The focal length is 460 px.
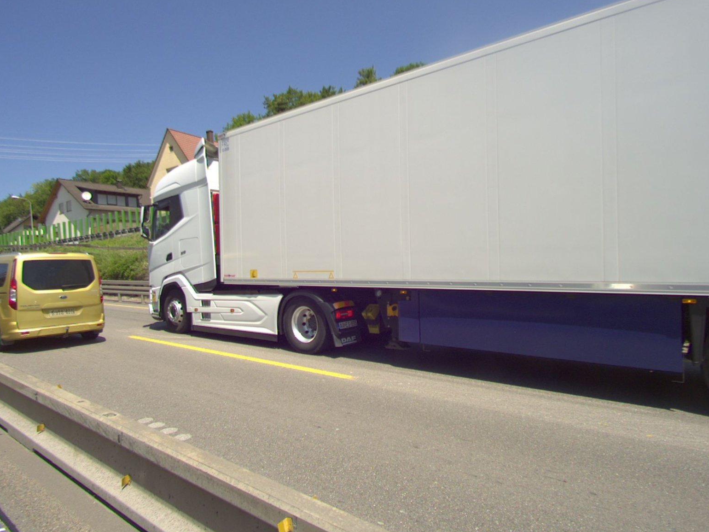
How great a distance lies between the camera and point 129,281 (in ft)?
25.8

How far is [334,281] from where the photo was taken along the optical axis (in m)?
7.03

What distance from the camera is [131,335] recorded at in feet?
25.3

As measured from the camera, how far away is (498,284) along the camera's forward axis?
5533mm

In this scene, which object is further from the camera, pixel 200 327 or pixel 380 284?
pixel 200 327

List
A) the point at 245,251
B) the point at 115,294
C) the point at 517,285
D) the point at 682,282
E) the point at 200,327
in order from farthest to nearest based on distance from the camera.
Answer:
1. the point at 200,327
2. the point at 245,251
3. the point at 115,294
4. the point at 517,285
5. the point at 682,282

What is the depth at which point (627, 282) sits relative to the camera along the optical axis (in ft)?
15.6

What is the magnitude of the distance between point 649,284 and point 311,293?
6024mm

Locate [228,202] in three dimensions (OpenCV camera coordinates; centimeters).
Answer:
(-244, -118, 868)

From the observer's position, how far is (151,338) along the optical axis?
365 inches

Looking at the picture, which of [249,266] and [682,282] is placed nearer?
[682,282]

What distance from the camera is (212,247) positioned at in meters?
8.99

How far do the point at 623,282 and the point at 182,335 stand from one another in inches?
334

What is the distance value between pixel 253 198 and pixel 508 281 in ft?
16.5

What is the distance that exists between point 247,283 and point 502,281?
15.5 feet

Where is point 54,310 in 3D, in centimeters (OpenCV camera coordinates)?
(-463, 67, 678)

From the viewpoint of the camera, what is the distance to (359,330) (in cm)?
707

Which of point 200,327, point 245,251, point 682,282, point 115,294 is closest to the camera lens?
point 682,282

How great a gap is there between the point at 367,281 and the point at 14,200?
57.1m

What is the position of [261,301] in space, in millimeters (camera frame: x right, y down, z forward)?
(-1668, 605, 8095)

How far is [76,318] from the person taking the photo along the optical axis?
692 centimetres

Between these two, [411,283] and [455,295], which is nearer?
[411,283]

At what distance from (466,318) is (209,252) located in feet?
16.6
